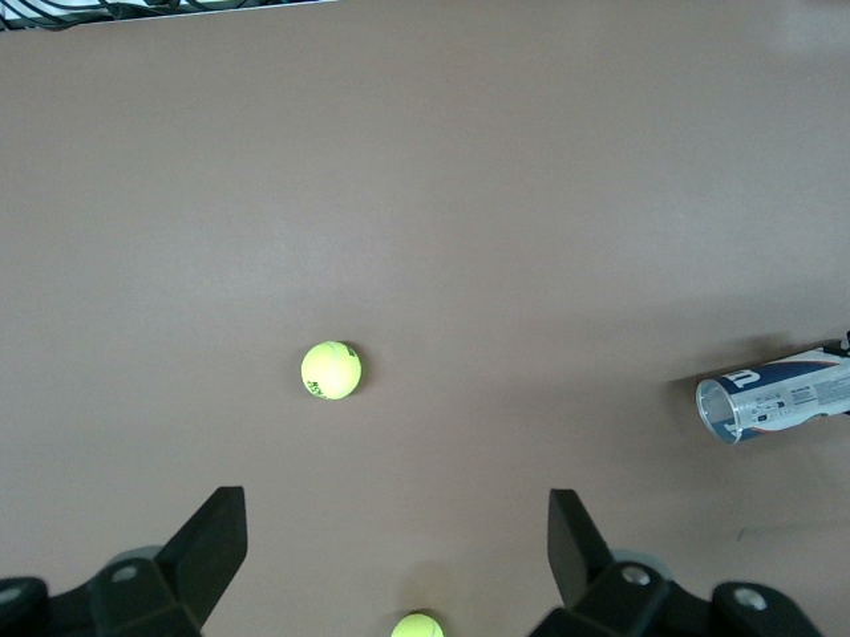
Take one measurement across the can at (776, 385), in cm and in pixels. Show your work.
True span: about 7.4 cm
Edge pixels: (769, 362), (789, 428)
Span in pixels = sqrt((789 - 769)^2 + (428 - 362)^2) = 69 px
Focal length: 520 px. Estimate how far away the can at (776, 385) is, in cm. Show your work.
Distance = focal length * true span / span in pixels = 520 * 7.4 / 69 = 55.8 cm
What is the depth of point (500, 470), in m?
0.644
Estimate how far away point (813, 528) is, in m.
0.637
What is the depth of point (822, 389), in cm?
55.5
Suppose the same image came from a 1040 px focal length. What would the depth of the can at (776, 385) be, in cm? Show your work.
Distance = focal length * true span / span in pixels = 1040 * 7.4 / 69 = 111.5 cm
